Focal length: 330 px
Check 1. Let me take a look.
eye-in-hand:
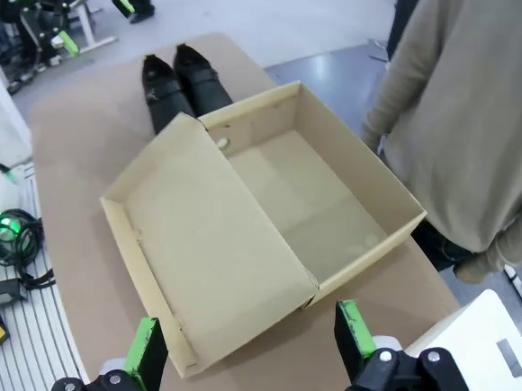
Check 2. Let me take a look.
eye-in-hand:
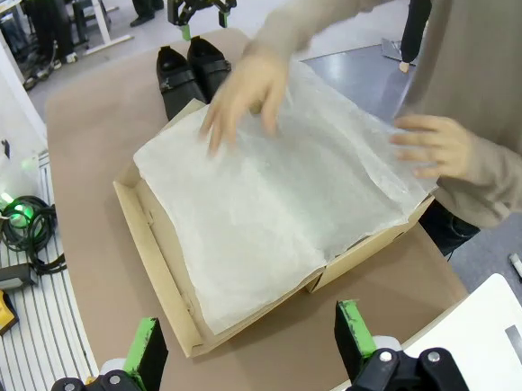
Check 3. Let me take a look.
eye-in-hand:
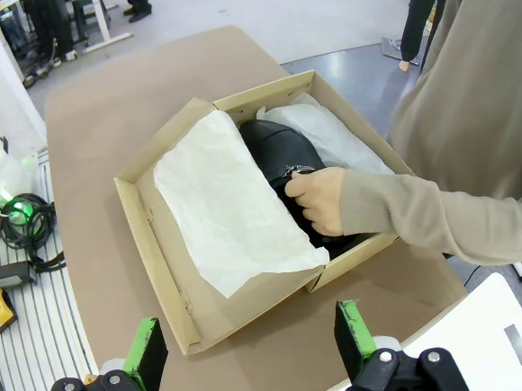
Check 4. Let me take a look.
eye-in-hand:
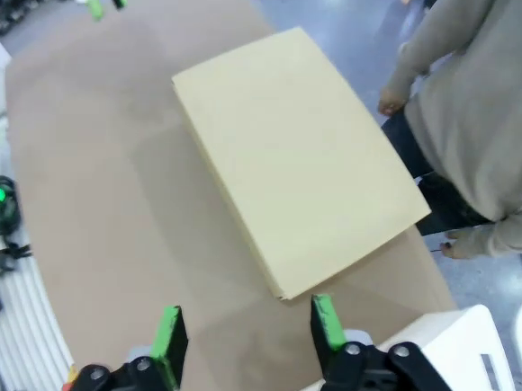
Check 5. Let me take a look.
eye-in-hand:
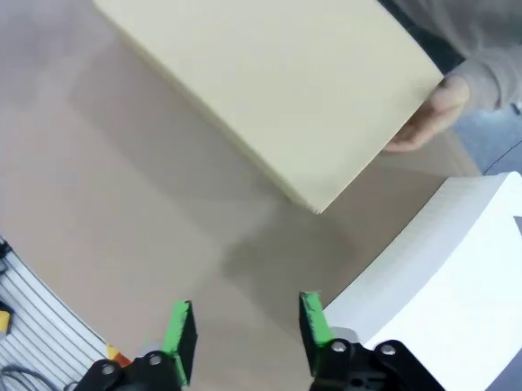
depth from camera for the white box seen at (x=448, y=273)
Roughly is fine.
Roughly 299 millimeters from the viewpoint.
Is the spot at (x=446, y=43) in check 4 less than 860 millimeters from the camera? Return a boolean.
true
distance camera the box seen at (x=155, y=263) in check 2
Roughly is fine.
478 millimeters from the camera.
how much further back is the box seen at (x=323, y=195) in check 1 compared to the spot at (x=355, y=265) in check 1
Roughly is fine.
199 millimeters, approximately.
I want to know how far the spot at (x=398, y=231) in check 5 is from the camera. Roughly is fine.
Close to 437 millimeters.
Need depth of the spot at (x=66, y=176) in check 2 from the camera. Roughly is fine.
Roughly 600 millimeters from the viewpoint.
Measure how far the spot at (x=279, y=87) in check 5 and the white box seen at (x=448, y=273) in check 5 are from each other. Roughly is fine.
approx 255 millimeters
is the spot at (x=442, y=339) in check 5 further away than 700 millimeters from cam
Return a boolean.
false
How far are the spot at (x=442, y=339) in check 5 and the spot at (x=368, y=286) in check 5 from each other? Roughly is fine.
I'd say 154 millimeters.
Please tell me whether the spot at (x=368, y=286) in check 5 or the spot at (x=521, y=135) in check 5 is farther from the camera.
It would be the spot at (x=521, y=135) in check 5.
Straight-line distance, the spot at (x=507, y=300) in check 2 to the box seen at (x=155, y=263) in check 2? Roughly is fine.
Roughly 517 millimeters.
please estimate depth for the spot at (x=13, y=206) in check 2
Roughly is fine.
That's 630 millimeters.
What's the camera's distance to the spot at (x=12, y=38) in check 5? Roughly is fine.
That's 365 millimeters.
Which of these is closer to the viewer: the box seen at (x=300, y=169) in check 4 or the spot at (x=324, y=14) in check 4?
It's the box seen at (x=300, y=169) in check 4.
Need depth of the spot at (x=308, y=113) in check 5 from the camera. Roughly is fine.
It's 291 millimeters away.
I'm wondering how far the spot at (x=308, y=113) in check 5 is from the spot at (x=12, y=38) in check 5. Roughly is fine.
roughly 477 millimeters
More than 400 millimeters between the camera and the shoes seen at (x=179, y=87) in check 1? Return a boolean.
true
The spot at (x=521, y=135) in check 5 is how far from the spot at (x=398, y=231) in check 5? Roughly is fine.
I'd say 1621 millimeters.
